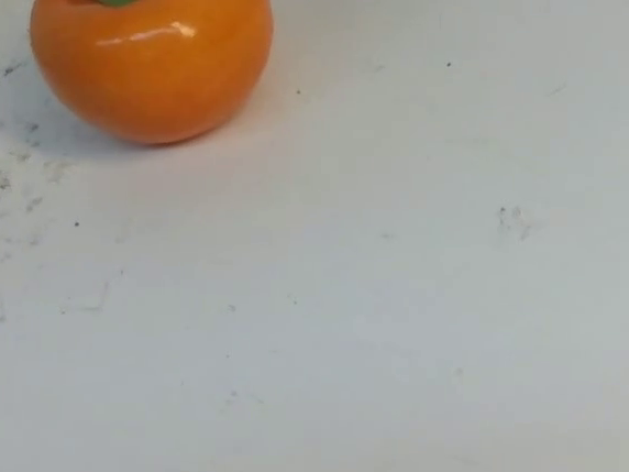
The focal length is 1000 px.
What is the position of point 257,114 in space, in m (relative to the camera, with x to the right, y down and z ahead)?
(-0.021, -0.046, 0.384)

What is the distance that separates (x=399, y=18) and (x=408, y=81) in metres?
0.046

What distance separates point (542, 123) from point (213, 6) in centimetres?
12.1

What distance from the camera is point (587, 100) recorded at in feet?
1.153

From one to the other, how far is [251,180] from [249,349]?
76 mm

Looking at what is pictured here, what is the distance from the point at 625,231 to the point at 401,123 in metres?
0.098

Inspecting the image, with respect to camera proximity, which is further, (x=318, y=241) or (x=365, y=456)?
(x=318, y=241)

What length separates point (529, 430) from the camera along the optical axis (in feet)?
0.856

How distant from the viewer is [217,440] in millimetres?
281

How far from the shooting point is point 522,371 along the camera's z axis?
274 mm

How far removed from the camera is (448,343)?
0.287 metres

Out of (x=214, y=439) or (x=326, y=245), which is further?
(x=326, y=245)

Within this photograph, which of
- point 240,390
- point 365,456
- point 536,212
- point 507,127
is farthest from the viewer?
point 507,127

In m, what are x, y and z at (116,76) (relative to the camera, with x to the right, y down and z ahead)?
(-0.065, -0.053, 0.344)

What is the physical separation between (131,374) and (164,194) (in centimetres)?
7.9

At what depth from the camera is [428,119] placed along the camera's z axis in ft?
1.186

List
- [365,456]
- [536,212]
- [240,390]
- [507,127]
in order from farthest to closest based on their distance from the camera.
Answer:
1. [507,127]
2. [536,212]
3. [240,390]
4. [365,456]

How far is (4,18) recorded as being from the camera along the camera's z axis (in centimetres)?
47.1

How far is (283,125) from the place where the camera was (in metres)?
0.376

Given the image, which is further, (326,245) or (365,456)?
(326,245)

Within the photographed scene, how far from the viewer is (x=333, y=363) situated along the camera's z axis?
0.291m

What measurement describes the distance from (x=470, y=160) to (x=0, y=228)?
16.3 cm

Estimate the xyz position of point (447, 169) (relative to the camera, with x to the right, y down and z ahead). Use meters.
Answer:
(0.045, -0.023, 0.340)
